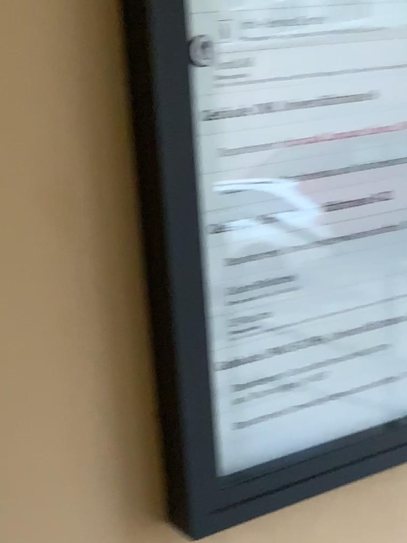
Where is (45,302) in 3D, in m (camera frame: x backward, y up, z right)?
(-0.94, -0.03, -0.17)

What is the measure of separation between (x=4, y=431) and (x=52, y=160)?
299 millimetres

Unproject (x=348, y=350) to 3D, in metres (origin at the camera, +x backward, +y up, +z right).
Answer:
(-1.15, -0.10, 0.19)

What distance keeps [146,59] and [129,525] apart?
1.79ft

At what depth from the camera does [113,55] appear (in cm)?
94

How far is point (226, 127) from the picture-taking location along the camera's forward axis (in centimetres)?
101

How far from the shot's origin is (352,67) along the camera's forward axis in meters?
1.09

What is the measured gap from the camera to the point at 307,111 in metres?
1.08

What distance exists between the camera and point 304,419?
3.73 ft

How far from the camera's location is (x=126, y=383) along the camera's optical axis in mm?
1004

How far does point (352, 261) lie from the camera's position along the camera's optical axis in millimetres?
1142

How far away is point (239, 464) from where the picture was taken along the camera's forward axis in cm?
109

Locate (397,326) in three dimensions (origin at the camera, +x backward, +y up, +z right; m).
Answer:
(-1.19, -0.08, 0.26)

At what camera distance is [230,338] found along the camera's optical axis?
1.05 meters
